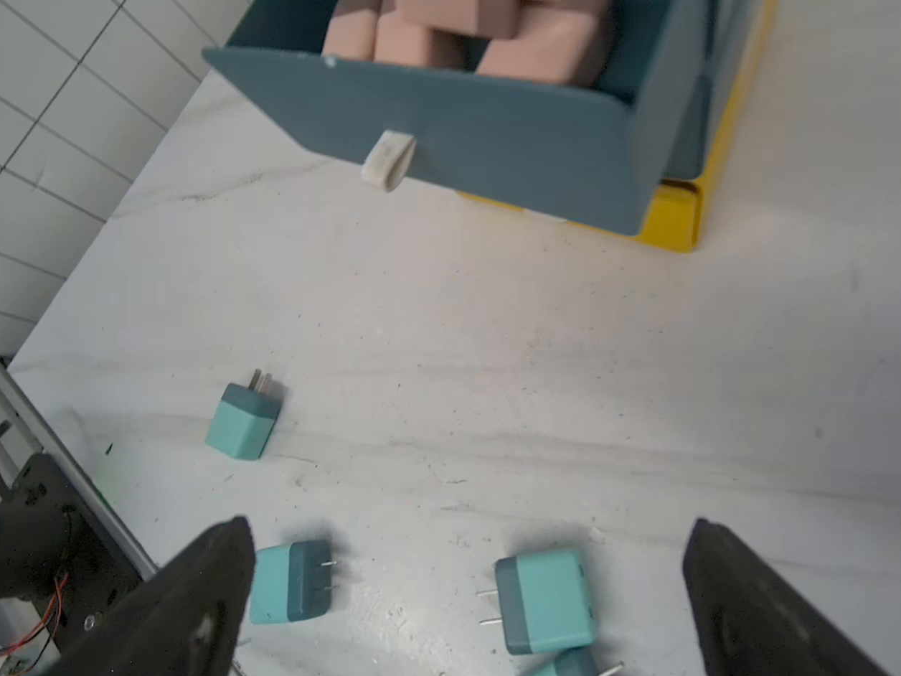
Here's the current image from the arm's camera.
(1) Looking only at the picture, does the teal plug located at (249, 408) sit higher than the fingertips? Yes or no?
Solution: Yes.
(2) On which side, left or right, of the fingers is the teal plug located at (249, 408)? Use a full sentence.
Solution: Relative to my fingers, the teal plug located at (249, 408) is on my left.
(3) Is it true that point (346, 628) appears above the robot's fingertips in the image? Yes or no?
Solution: No.
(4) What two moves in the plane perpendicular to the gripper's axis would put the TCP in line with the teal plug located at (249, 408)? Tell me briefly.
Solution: Move the gripper 0.169 meters left and 0.160 meters down.
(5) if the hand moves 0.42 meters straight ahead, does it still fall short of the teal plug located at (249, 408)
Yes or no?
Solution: No
